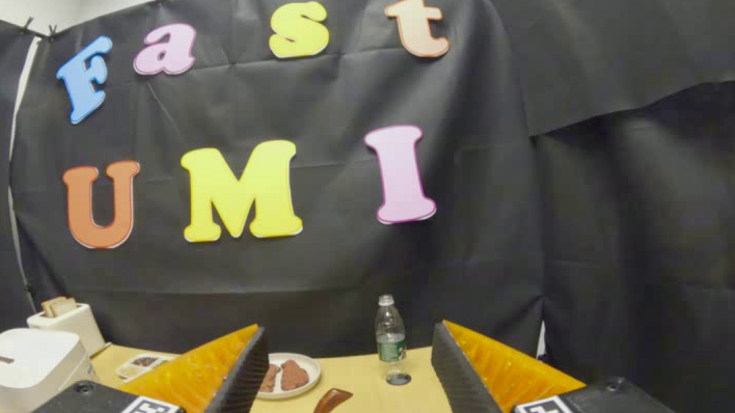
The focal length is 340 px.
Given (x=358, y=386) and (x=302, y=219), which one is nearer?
(x=358, y=386)

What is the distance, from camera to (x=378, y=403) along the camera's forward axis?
1.799 ft

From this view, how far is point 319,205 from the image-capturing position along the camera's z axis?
2.935 ft

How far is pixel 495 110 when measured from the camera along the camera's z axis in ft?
3.041

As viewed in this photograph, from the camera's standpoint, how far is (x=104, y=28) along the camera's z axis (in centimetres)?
75.3

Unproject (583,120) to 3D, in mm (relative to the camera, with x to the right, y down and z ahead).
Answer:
(568, -247, 709)

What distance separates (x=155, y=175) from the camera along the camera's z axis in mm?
853

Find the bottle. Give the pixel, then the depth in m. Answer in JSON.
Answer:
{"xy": [389, 336], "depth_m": 0.628}

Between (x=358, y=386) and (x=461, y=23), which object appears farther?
(x=461, y=23)

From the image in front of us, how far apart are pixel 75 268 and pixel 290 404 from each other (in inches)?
32.30

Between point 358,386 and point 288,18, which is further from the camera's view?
point 288,18

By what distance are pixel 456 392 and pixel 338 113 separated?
90.7 cm

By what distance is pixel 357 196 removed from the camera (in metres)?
0.898

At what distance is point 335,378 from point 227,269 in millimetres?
447

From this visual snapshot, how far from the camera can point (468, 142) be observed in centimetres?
92.5

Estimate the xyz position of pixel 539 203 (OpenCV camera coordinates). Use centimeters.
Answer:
(51.4, -0.6, 90.3)

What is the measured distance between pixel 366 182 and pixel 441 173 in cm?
21.1

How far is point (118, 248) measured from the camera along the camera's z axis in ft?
2.626
